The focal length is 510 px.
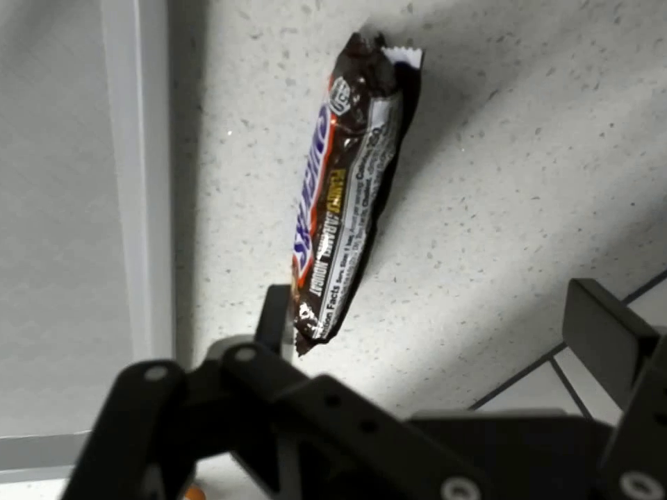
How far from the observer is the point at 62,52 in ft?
0.510

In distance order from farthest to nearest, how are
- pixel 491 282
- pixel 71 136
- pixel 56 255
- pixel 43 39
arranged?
pixel 491 282, pixel 56 255, pixel 71 136, pixel 43 39

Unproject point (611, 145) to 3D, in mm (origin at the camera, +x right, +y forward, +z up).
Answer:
(119, 219, 45)

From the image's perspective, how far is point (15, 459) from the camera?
266mm

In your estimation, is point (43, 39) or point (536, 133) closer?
point (43, 39)

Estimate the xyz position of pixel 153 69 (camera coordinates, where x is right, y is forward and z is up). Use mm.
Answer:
(-55, 156, 55)

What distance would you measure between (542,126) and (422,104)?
0.053 metres

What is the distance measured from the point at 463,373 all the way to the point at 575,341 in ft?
0.561

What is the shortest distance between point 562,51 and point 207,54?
4.97 inches

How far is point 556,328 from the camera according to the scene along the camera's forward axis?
304 mm

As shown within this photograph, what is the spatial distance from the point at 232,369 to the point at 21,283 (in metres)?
0.143

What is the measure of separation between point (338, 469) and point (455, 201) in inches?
6.35

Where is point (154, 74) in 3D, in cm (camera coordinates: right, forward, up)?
(-5.5, 15.7, 5.4)

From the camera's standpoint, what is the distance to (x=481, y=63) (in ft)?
0.606

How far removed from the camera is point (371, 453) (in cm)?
7.9

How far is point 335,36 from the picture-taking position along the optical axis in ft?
0.551

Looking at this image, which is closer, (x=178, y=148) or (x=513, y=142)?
(x=178, y=148)

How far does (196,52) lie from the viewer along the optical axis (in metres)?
0.164

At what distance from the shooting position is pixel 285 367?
111mm

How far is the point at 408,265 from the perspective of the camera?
0.245 meters

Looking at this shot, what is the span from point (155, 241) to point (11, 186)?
5.2cm

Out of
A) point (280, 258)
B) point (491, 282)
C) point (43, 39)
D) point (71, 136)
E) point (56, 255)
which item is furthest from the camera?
point (491, 282)
